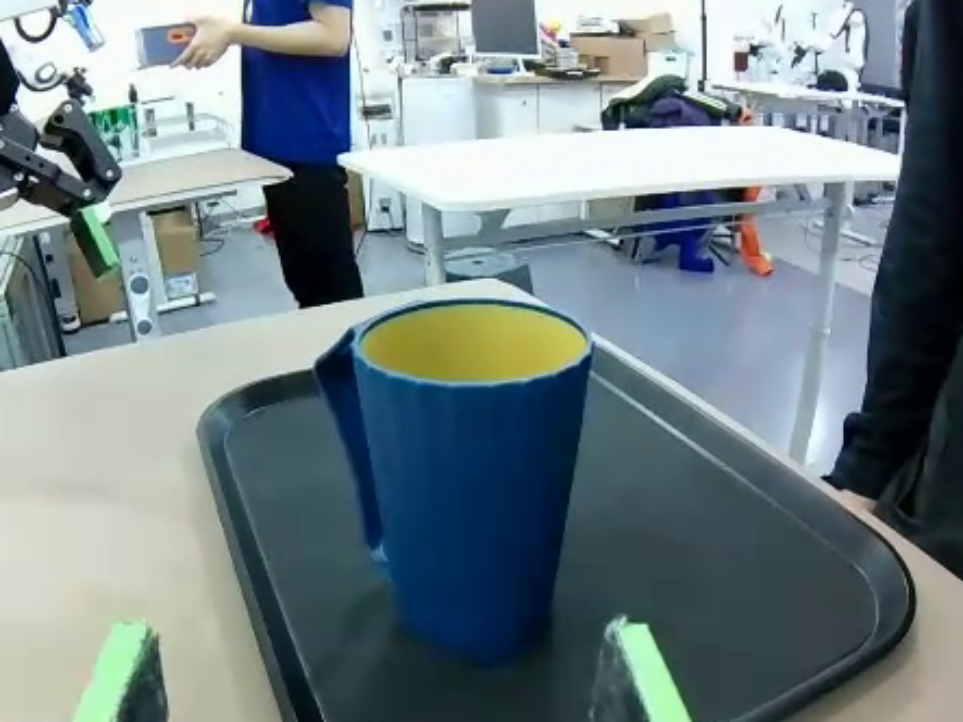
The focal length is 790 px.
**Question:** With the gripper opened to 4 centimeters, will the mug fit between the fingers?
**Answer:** No.

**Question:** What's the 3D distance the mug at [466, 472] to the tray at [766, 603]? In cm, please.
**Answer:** 15.3

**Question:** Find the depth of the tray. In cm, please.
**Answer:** 29.5

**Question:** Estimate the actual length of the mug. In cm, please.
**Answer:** 13.3

